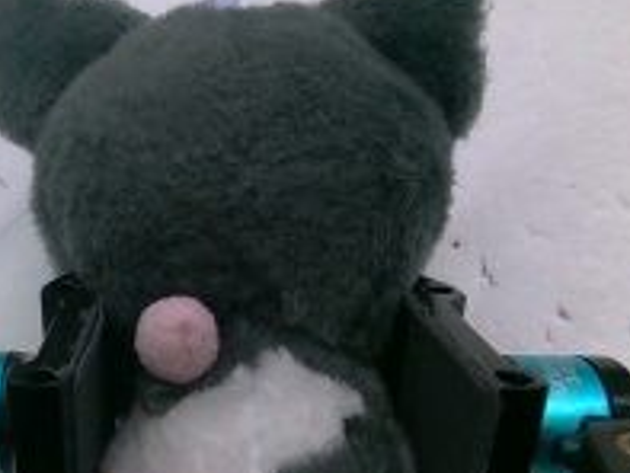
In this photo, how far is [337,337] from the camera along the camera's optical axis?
9.0cm

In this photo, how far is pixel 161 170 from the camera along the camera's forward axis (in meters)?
0.083

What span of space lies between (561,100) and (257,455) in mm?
123

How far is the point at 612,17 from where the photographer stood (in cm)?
18.0

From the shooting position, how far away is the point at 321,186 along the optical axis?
3.38 inches

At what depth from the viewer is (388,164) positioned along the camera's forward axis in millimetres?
89

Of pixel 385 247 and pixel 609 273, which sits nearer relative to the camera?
pixel 385 247

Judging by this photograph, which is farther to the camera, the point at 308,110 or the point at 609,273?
the point at 609,273

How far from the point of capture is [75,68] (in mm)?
96

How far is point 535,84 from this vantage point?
0.173 m

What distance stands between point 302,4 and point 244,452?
0.060m

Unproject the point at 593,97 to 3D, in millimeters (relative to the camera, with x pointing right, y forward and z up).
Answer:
(60, 172, 30)

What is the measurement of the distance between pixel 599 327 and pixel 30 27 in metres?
0.121

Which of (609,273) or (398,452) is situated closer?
(398,452)

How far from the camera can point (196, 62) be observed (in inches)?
3.44

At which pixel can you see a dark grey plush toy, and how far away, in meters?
(254, 209), 0.084 meters

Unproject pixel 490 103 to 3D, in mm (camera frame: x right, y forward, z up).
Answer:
(39, 171, 30)
